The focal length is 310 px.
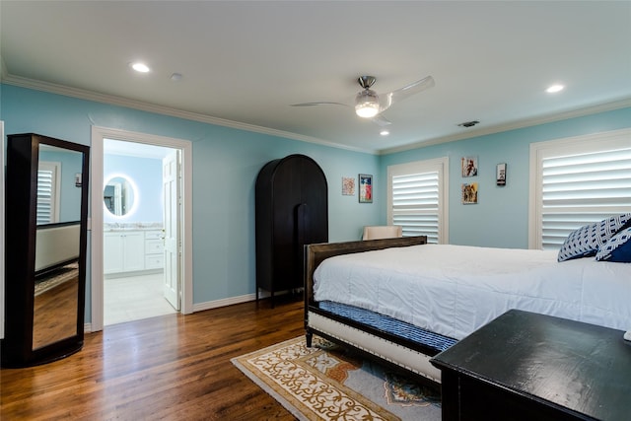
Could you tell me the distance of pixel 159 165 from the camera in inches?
263

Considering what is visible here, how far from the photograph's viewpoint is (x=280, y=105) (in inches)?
136

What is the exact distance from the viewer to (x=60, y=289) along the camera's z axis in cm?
270

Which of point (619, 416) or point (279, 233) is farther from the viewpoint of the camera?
point (279, 233)

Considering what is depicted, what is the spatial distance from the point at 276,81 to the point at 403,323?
2301mm

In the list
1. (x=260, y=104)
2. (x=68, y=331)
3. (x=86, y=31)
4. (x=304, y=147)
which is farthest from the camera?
(x=304, y=147)

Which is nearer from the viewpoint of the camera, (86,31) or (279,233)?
(86,31)

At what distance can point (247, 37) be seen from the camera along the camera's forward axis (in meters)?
2.12

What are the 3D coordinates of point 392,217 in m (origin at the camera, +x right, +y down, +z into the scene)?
(1.47, 0.13, 5.80)

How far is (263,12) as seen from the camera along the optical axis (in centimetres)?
185

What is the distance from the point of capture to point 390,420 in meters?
1.73

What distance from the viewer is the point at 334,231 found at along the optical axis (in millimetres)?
5273

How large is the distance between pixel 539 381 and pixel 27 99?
407cm

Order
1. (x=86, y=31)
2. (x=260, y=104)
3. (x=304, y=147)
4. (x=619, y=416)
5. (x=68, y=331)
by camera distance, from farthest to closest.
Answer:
(x=304, y=147) → (x=260, y=104) → (x=68, y=331) → (x=86, y=31) → (x=619, y=416)

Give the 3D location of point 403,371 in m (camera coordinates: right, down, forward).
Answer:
(0.56, 1.02, 1.93)

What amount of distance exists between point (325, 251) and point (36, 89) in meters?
3.07

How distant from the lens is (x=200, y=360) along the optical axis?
2520mm

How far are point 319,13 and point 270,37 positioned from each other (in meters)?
0.43

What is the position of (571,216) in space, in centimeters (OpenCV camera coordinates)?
(307, 7, 366)

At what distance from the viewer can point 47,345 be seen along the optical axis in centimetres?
254

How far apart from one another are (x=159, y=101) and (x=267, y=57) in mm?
1599

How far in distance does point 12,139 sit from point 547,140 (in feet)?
18.2
